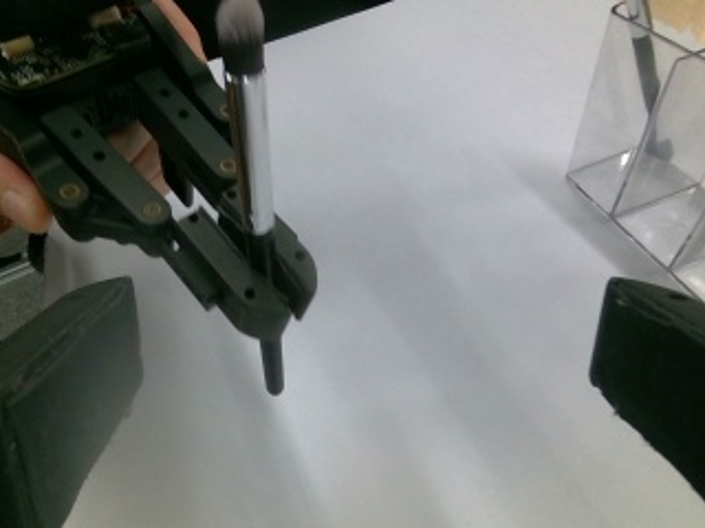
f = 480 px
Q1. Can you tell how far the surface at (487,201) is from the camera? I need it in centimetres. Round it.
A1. 30 cm

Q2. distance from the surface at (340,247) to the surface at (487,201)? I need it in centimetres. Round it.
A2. 9 cm

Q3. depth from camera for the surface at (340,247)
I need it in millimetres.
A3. 288 mm

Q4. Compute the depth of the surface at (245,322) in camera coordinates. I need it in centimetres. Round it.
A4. 13 cm

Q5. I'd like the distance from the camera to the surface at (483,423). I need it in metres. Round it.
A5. 0.21 m

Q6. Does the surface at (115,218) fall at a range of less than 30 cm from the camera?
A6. Yes

